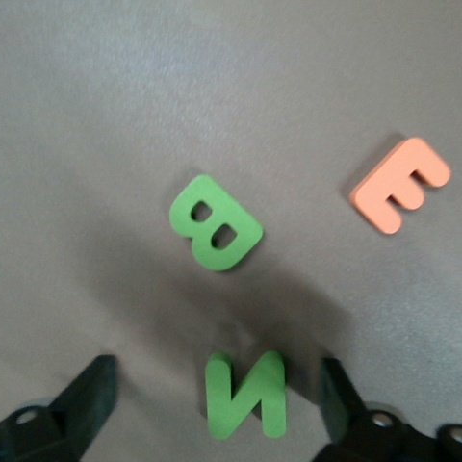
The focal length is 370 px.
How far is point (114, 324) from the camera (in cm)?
14.4
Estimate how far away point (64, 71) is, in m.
0.132
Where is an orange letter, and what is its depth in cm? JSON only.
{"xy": [389, 180], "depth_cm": 13.0}
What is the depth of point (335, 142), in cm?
13.6
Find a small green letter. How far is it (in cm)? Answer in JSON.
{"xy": [263, 387], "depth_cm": 13.9}
